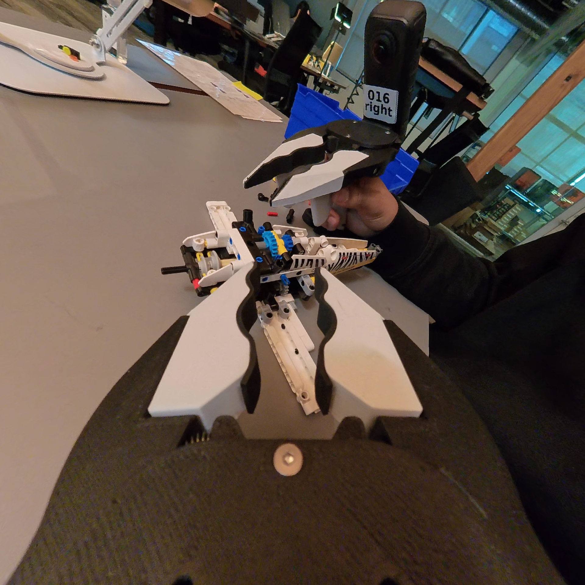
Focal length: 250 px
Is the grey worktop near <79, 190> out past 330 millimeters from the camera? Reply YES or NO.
NO
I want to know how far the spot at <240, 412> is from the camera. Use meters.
0.071 meters
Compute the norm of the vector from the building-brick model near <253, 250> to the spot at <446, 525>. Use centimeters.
15.9 centimeters
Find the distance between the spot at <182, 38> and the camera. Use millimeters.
2042 millimeters
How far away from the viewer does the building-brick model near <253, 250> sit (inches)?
6.9 inches
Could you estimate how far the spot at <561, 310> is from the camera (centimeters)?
23.5 centimeters
